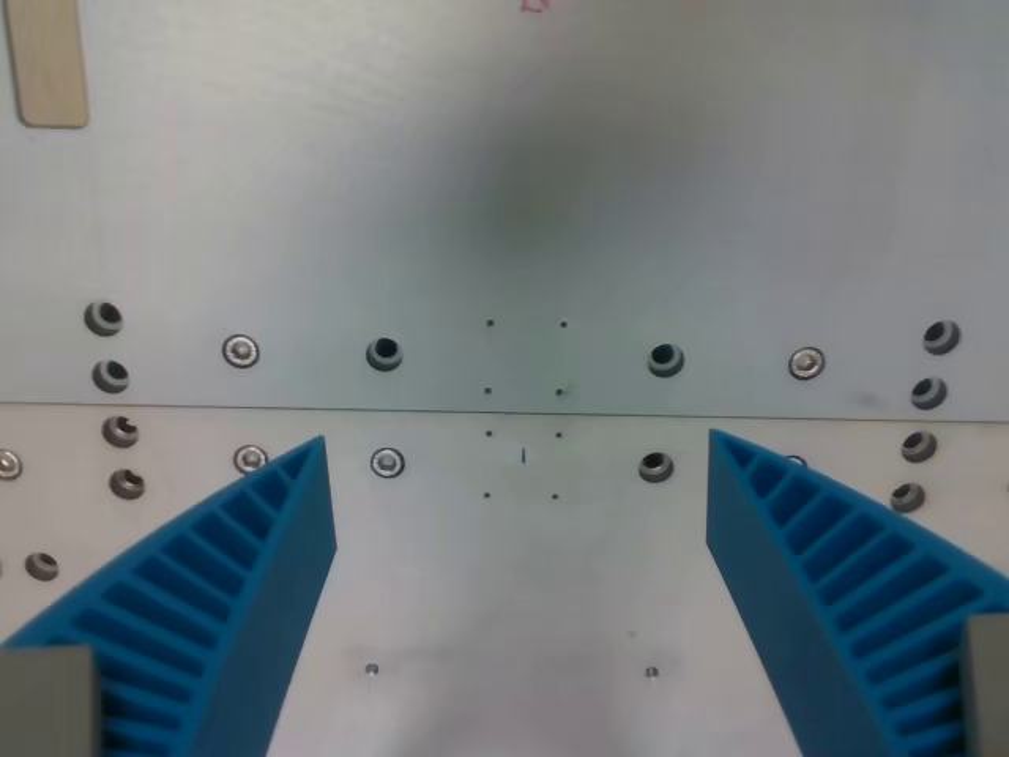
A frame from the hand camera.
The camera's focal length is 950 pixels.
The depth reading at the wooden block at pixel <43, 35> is 41 cm.
